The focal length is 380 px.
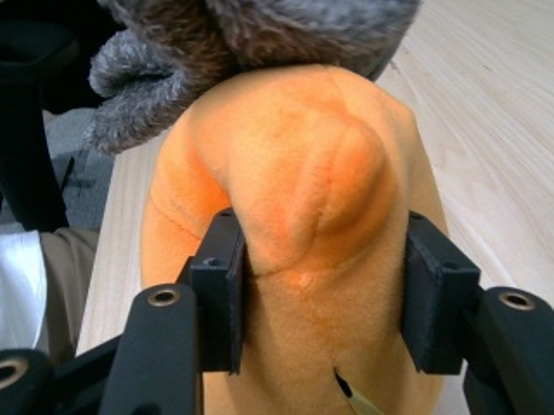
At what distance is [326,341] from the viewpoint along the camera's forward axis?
3.16 inches

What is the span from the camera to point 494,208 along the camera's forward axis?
0.766 feet

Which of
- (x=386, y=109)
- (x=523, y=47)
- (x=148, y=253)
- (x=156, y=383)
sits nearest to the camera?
(x=156, y=383)

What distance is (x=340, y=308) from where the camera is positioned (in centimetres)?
8.0

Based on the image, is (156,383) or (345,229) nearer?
(156,383)

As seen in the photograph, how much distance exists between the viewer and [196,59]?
11.3cm

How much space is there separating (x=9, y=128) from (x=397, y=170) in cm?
46.3

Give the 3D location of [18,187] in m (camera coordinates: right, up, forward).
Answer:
(-0.321, 0.025, 0.468)

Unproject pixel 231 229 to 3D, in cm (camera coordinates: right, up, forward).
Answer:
(-1.1, -0.5, 8.8)

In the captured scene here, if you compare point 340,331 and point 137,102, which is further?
point 137,102

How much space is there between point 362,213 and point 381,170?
0.010m

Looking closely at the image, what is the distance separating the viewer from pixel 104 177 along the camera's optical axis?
1.360 meters

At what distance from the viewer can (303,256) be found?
0.255 feet

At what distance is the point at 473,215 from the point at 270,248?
19.6 centimetres

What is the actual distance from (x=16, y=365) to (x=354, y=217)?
6.3 cm

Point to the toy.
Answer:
[303, 163]

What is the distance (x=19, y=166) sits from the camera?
0.449 m

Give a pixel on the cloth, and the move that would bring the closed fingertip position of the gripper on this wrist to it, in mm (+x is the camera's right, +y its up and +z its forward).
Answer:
(260,33), offset (-14, 55, -8)

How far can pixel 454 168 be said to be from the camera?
262mm
